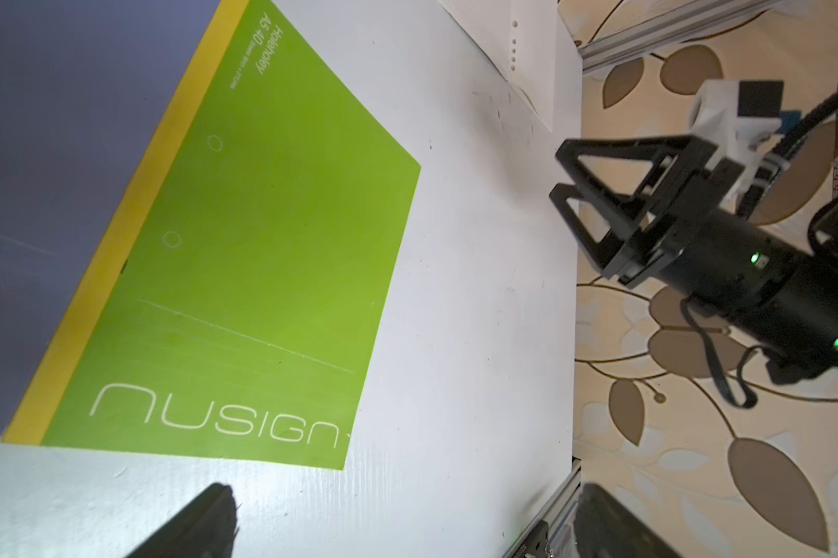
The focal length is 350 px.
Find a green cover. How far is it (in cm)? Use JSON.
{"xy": [225, 362], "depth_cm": 17.0}
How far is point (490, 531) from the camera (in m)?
0.393
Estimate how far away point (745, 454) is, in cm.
53.8
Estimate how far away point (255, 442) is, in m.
0.183
